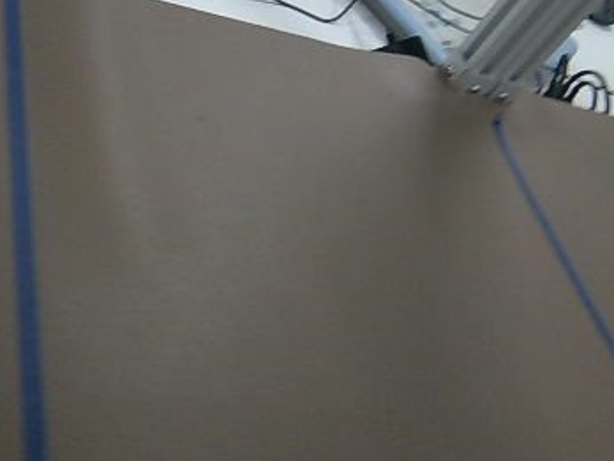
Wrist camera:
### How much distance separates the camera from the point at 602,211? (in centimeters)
69.5 centimeters, roughly.

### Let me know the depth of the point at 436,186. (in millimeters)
601 millimeters from the camera.

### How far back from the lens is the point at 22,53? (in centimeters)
Roughly 47.3 centimeters from the viewpoint.

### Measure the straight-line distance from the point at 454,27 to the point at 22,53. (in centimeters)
59.9 centimeters or so.

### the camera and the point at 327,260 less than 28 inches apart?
yes

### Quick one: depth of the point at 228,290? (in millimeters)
Roughly 444 millimeters.

